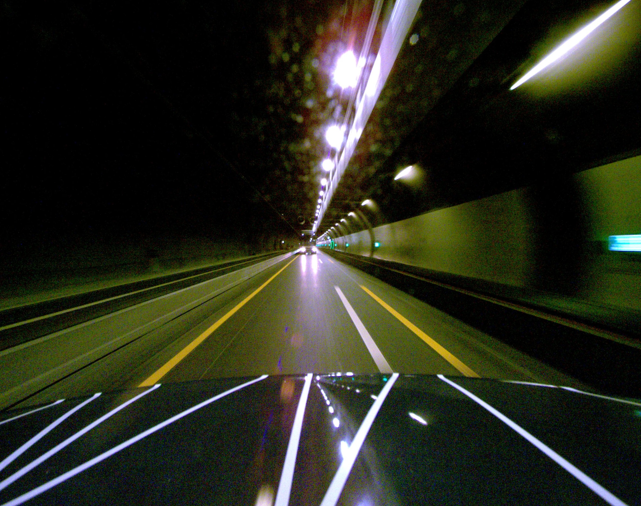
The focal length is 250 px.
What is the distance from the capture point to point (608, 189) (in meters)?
5.53

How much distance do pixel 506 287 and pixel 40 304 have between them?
14988 millimetres

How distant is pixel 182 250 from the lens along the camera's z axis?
20.0 m

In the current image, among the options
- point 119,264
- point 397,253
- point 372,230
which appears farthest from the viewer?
point 372,230

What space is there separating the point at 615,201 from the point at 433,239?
26.9ft

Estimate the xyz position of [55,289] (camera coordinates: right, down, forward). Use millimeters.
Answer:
(-10462, 1439, 9645)

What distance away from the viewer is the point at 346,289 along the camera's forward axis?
930 cm

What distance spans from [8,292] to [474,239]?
1682 cm

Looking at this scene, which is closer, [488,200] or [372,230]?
[488,200]

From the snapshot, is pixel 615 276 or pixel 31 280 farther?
pixel 31 280

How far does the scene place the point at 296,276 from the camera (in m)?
13.5

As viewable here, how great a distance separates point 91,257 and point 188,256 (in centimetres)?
925

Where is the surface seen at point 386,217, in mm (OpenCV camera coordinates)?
(5157, -2835, 20145)

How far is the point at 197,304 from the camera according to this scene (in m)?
6.59

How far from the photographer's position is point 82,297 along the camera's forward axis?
354 inches

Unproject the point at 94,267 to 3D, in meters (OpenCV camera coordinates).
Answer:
(-10.71, 0.67, 11.66)

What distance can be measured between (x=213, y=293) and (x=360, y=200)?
51.3 feet

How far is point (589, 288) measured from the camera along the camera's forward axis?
6.07 metres

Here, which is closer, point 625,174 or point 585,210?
point 625,174

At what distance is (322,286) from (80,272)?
423 inches

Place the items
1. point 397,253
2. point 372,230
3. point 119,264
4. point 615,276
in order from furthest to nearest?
1. point 372,230
2. point 397,253
3. point 119,264
4. point 615,276

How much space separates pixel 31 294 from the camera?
8795mm

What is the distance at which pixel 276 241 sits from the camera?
74.9 metres
